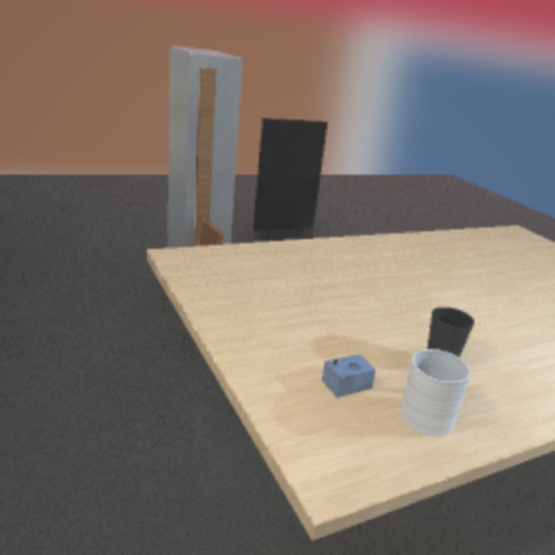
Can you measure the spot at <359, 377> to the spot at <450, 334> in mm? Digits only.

185

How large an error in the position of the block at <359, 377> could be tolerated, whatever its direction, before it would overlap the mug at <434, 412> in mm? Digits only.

61

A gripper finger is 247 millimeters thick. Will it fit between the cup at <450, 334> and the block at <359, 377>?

No.

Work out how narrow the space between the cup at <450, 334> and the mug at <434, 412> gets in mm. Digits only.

52

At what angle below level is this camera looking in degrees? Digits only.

25

